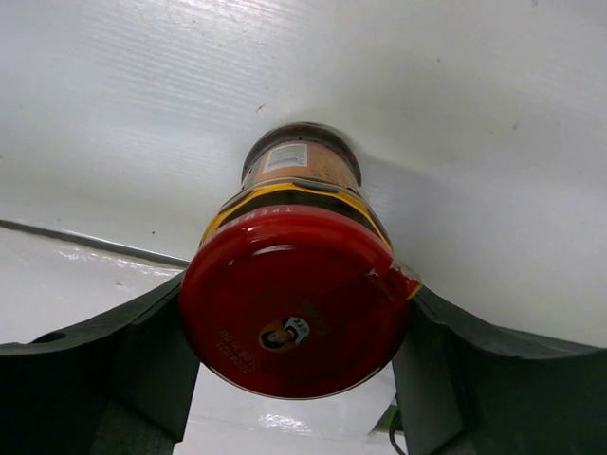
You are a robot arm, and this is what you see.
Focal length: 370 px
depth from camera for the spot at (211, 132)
8.4 inches
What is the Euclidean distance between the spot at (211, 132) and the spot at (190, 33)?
2.0 inches
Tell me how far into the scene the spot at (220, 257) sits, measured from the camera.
3.8 inches
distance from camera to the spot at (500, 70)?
7.9 inches
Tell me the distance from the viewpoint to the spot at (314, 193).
4.4 inches
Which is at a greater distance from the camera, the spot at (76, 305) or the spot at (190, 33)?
the spot at (76, 305)
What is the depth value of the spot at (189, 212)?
9.3 inches
